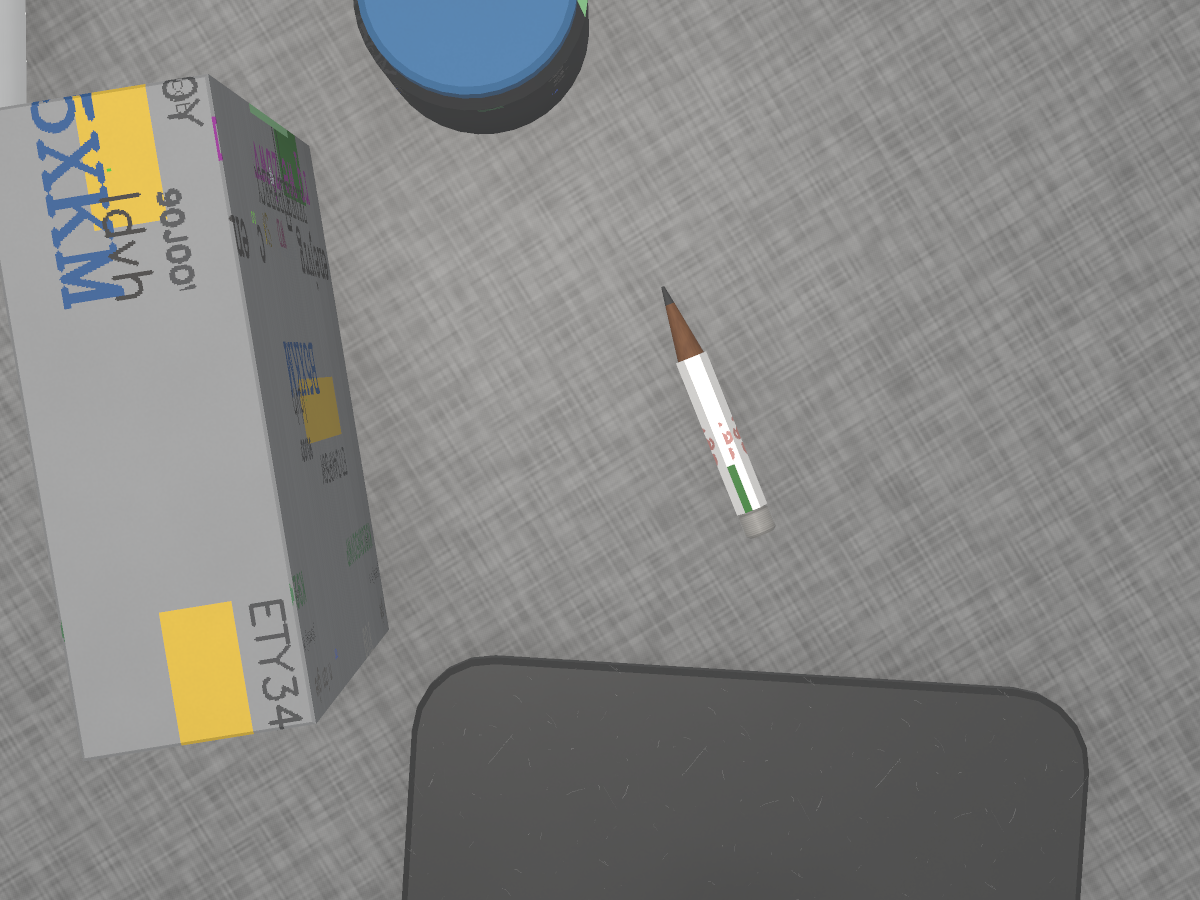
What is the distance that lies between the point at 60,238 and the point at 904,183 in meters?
0.314

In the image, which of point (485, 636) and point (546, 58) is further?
point (485, 636)

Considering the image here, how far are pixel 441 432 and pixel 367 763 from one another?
0.111 meters

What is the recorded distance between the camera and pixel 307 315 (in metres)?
0.738

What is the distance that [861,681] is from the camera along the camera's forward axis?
2.689 feet

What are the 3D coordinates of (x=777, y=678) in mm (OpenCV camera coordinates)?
(57, 74, 819)

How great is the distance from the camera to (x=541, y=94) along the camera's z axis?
2.476ft

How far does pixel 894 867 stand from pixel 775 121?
24.5 centimetres

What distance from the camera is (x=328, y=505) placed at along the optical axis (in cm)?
71.4

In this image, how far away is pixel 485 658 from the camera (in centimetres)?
82.0

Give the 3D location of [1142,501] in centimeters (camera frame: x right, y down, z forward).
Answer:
(17.7, 1.7, 82.6)

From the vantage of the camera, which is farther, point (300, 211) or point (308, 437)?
point (300, 211)

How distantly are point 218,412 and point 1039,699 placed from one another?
0.325 metres

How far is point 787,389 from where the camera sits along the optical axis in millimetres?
824

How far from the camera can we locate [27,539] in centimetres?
82.6

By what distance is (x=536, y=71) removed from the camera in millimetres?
720
